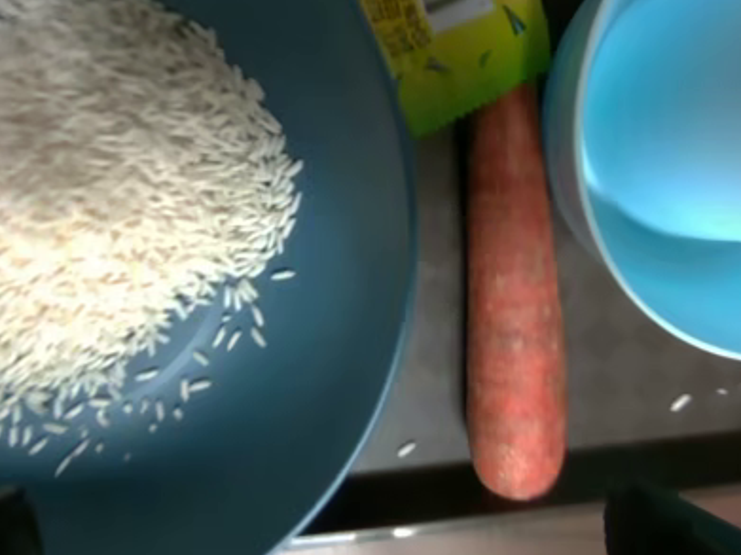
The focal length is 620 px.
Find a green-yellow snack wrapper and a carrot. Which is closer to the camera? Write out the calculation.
Green-yellow snack wrapper: at (451, 8), depth ≈ 13.9 cm
Carrot: at (514, 319), depth ≈ 16.7 cm
Comparison: 13.9 < 16.7
Answer: green-yellow snack wrapper
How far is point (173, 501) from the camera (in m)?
0.177
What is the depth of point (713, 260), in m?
0.178
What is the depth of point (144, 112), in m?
0.161
